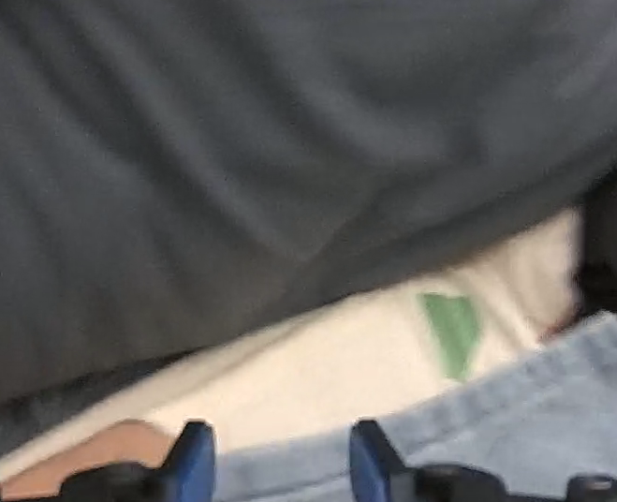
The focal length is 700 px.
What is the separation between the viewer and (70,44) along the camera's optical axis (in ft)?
0.658

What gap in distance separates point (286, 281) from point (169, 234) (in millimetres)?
79

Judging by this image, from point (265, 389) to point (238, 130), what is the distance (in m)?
0.124

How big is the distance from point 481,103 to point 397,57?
6.5cm

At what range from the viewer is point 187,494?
10.1cm

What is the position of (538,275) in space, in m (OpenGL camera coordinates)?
(0.135, -0.014, -0.389)

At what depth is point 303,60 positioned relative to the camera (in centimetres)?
25.2

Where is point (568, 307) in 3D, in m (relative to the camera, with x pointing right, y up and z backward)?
(0.150, -0.032, -0.378)

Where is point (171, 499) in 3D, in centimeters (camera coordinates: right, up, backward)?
(-2.0, -3.7, -9.6)

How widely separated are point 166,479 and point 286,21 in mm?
182

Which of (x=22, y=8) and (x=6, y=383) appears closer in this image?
(x=22, y=8)

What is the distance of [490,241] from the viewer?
38.7cm

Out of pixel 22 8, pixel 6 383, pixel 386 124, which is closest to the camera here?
pixel 22 8

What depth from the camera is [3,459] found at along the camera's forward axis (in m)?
0.252

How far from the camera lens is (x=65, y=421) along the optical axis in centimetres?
27.4

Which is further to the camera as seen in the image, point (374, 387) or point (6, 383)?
point (374, 387)

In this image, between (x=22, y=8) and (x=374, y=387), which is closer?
(x=22, y=8)

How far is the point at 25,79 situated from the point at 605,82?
0.971ft

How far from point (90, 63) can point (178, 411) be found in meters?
0.156

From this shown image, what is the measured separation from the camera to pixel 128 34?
0.209 meters

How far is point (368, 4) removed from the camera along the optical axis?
0.838 ft

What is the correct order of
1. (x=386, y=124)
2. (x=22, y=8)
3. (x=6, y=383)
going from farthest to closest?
(x=386, y=124) → (x=6, y=383) → (x=22, y=8)

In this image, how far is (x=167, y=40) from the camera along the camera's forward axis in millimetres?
218
